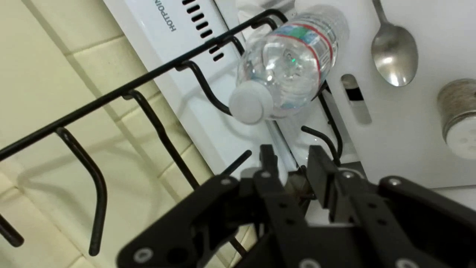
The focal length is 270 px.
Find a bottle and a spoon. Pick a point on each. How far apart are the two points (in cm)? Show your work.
Bottle: at (288, 60), depth ≈ 19.8 cm
Spoon: at (394, 45), depth ≈ 28.2 cm
Gap in the image plane ≈ 13.0 cm
Depth gap = 28.2 − 19.8 = 8.4 cm
Straight-line distance = √(gap in the image plane² + depth gap²) = √(13.0² + 8.4²) = 15.5 cm
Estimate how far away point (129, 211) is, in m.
0.288
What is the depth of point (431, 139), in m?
0.330
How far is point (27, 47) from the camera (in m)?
0.251
